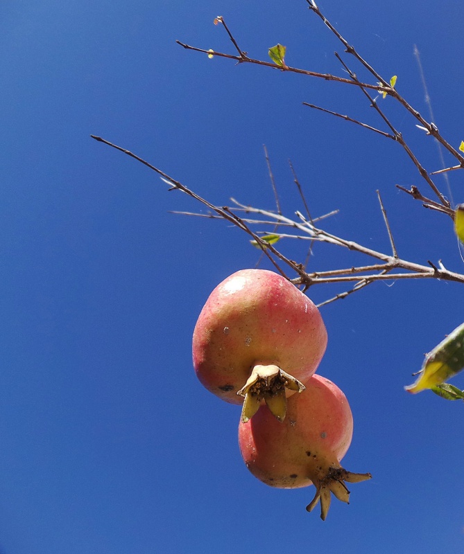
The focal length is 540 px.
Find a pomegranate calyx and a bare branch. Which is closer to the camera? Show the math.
Pomegranate calyx: at (268, 390), depth: about 29.5 cm
Bare branch: at (351, 120), depth: about 35.9 cm
Compare the depths: 29.5 < 35.9
Answer: pomegranate calyx
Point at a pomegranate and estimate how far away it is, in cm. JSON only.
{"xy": [258, 341], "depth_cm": 29.8}
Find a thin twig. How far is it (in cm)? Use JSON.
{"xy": [279, 68], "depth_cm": 35.8}
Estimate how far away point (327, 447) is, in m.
0.327
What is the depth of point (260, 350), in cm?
30.0
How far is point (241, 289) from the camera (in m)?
0.310
